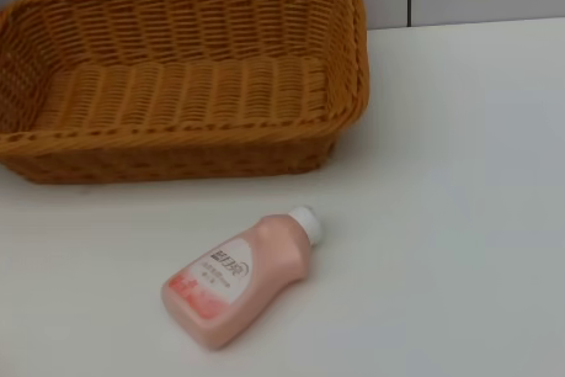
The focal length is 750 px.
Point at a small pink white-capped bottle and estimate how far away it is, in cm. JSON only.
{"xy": [217, 296], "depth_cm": 44.6}
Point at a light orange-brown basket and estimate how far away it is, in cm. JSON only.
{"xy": [217, 79], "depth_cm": 63.9}
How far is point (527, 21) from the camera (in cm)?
67.7
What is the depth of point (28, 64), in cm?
61.8
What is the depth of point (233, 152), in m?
0.522
